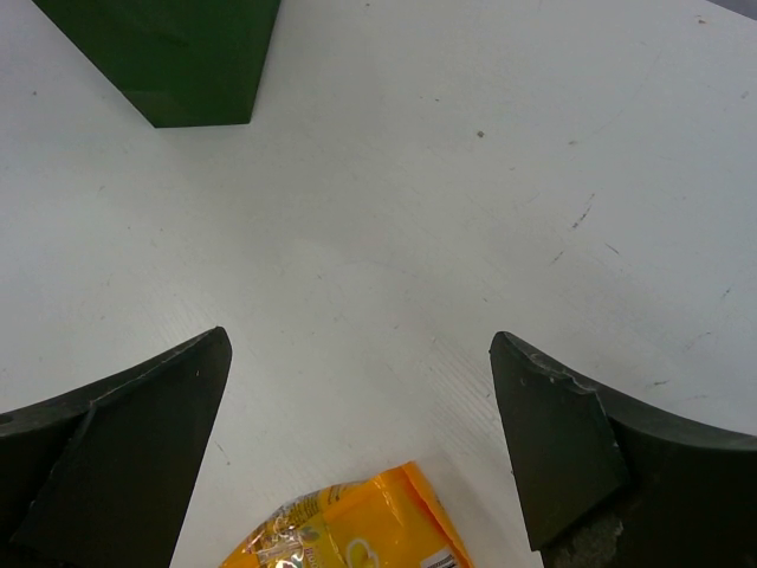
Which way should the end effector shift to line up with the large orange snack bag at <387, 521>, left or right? The large orange snack bag at <387, 521>? right.
